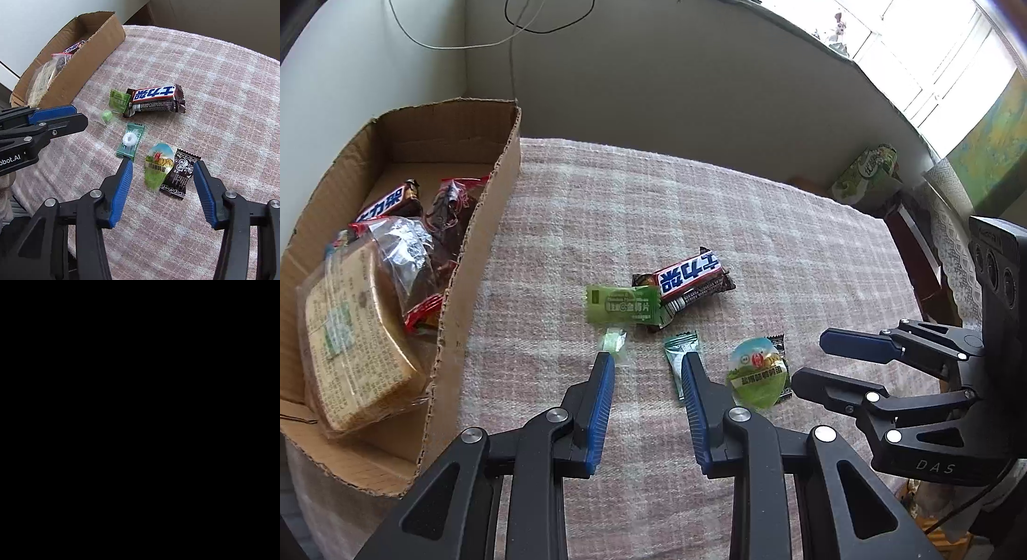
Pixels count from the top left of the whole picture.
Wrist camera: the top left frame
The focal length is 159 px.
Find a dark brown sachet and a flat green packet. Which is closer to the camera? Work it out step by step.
Dark brown sachet: at (179, 177), depth ≈ 16.0 cm
Flat green packet: at (119, 100), depth ≈ 21.0 cm
Compare the depths: 16.0 < 21.0
Closer to the camera: dark brown sachet
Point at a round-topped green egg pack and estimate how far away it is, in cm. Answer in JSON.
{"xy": [158, 168], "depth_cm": 15.6}
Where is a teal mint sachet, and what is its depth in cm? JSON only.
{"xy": [130, 142], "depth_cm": 19.1}
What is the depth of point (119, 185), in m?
0.087
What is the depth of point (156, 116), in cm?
20.2
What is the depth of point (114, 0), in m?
0.431
